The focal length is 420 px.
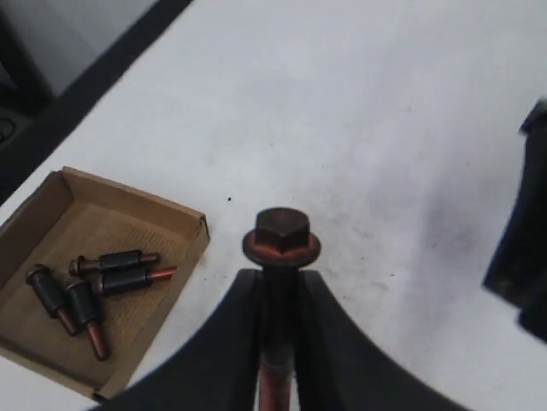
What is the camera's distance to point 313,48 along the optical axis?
0.549 meters

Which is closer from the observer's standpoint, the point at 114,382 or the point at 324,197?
the point at 114,382

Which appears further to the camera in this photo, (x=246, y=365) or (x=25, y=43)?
(x=25, y=43)

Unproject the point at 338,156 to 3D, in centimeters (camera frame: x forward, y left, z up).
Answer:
(44.7, -6.8, 3.3)

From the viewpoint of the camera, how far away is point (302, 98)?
49.9cm

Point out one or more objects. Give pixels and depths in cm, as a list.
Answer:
- bolt (280, 241): 10.2 cm

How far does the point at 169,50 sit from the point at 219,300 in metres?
0.350

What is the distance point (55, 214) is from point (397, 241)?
324mm

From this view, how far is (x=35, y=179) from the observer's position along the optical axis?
44.4cm

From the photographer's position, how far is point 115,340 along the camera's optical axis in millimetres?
343

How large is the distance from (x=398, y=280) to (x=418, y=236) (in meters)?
0.049

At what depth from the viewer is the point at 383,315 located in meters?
0.350

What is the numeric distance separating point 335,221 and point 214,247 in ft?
0.384

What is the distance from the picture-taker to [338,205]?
0.412m

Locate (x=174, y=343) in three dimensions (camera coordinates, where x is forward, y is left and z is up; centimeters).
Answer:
(34.2, 8.0, -12.6)

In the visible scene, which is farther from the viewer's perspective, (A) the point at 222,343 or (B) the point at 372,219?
(B) the point at 372,219

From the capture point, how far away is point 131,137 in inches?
18.67

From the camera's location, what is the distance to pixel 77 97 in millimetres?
515
